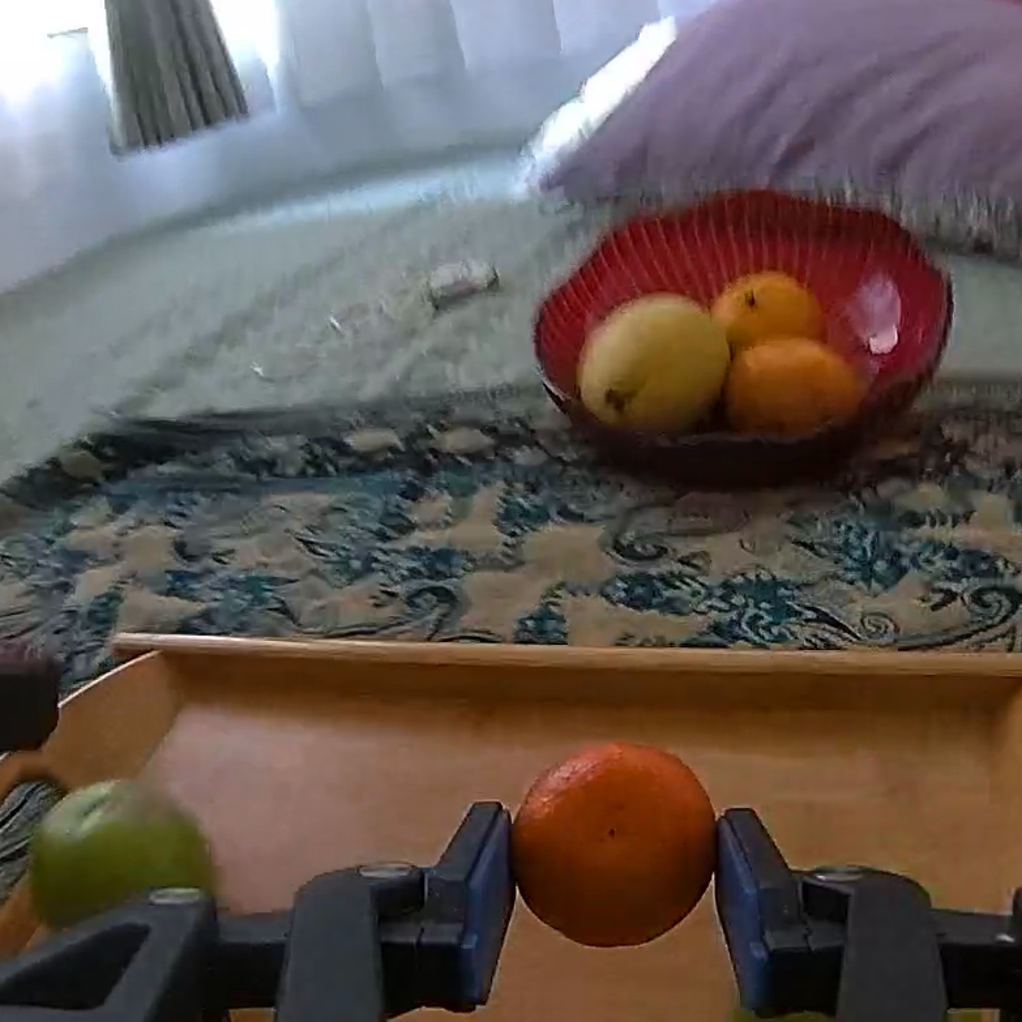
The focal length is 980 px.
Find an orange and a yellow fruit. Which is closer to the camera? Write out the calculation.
Orange: pixel (612, 842), depth ≈ 13.2 cm
Yellow fruit: pixel (654, 360), depth ≈ 45.2 cm
Depths: 13.2 < 45.2
Closer to the camera: orange
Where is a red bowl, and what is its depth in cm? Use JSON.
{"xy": [873, 261], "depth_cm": 50.0}
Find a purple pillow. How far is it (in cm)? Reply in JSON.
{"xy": [913, 110], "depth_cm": 72.3}
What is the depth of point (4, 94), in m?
1.181
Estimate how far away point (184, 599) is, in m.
0.430
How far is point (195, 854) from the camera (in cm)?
24.7
